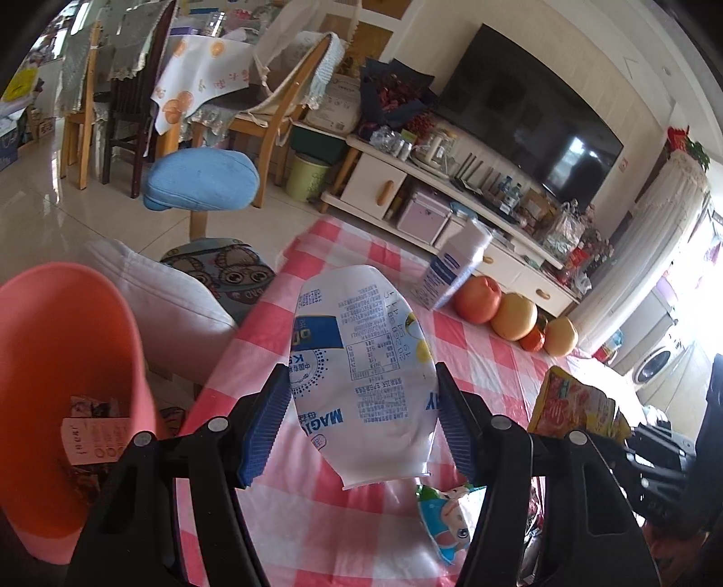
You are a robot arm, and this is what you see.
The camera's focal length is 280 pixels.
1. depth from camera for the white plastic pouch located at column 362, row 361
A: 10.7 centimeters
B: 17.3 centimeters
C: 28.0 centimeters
A
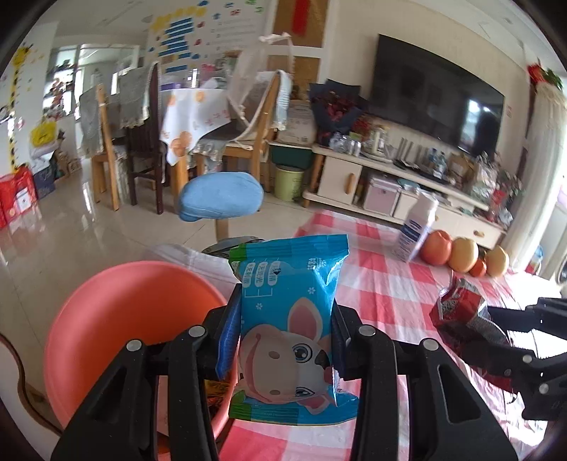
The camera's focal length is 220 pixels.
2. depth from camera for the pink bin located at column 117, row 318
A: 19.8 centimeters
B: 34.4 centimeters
A
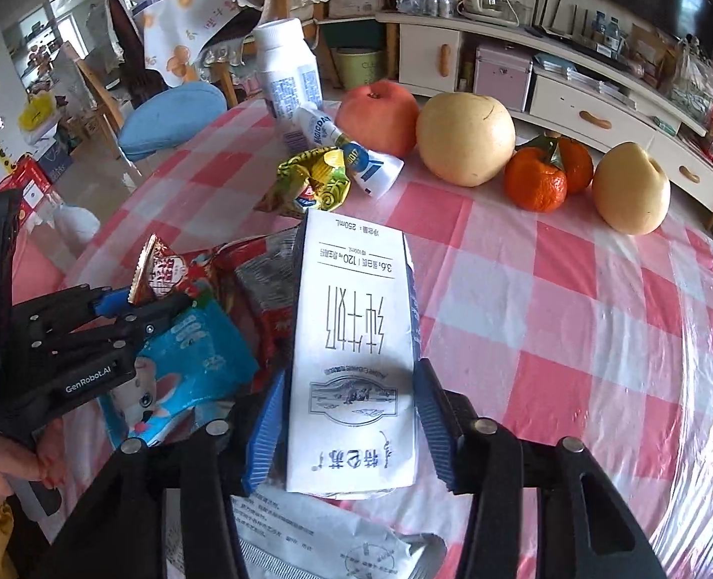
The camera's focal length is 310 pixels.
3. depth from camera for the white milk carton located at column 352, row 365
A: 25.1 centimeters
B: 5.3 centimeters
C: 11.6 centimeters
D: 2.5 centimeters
C
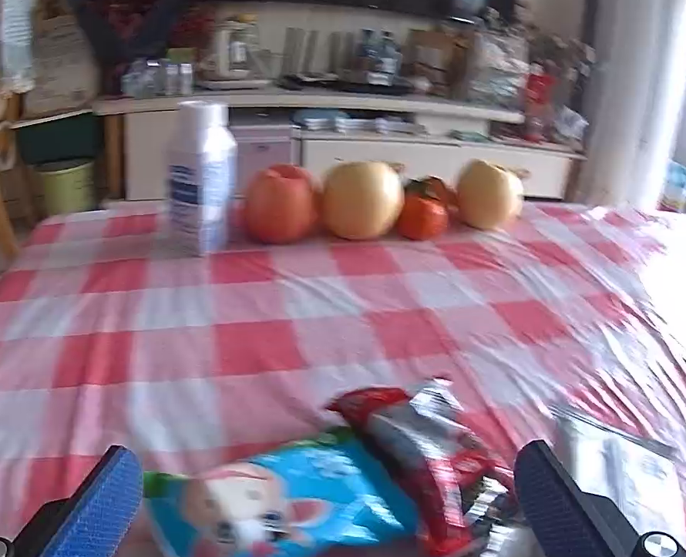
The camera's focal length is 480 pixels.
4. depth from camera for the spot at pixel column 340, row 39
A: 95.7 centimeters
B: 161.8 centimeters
B
